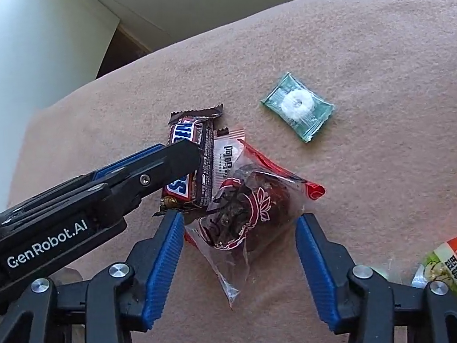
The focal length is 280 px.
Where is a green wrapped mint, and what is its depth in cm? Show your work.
Position in the image: (297, 105)
Endpoints: (285, 122), (311, 90)
Span in the image = sqrt((311 - 285)^2 + (122 - 90)^2) = 41 px
True span ≈ 2.4 cm
Distance from the camera = focal length * true span / span in the image = 280 * 2.4 / 41 = 16.4 cm
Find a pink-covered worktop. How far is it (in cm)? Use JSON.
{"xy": [413, 134], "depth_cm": 11.7}
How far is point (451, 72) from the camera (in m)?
0.114
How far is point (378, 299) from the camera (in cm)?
6.1
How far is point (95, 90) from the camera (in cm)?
29.5
